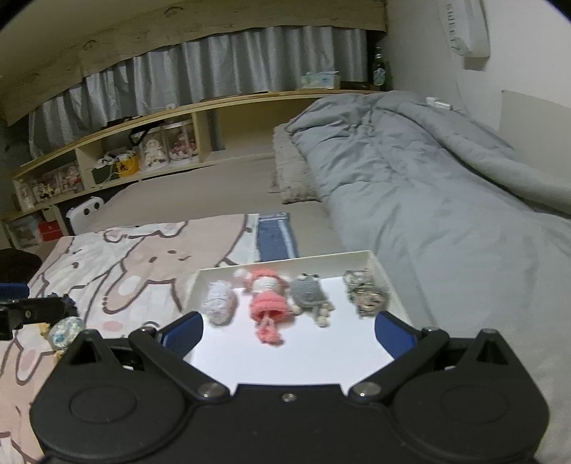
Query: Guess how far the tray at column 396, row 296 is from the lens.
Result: Approx. 36.3 centimetres
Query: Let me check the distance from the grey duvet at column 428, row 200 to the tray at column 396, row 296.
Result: Approx. 19.9 centimetres
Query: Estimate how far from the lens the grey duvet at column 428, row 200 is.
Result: Approx. 43.5 centimetres
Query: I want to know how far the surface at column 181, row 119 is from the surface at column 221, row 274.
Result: Approx. 97.9 centimetres
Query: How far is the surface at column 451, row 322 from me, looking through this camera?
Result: Approx. 26.9 centimetres
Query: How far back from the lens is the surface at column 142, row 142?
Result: Approx. 110.1 centimetres
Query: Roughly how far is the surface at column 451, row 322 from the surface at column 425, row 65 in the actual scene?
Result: Approx. 117.4 centimetres
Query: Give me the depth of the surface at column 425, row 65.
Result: Approx. 87.9 centimetres
